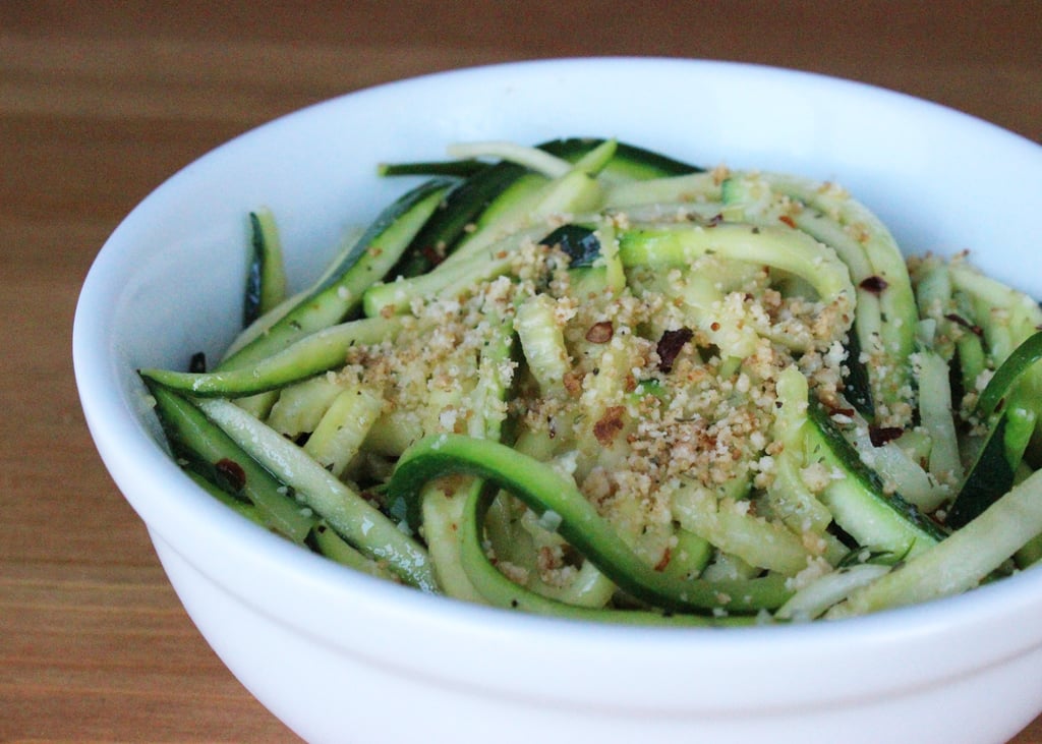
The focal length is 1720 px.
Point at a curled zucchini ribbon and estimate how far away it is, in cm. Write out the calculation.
Location: (575, 522)
Opposite edges: (409, 447), (775, 607)
Size in pixels = √((775 - 409)² + (607 - 447)²) = 399 px
Real size ≈ 5.8 cm
Depth = focal length · real size / size in pixels = 1720 · 5.8 / 399 = 25.0 cm
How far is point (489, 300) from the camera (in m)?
0.295
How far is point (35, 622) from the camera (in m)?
0.303
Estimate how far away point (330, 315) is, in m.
0.310
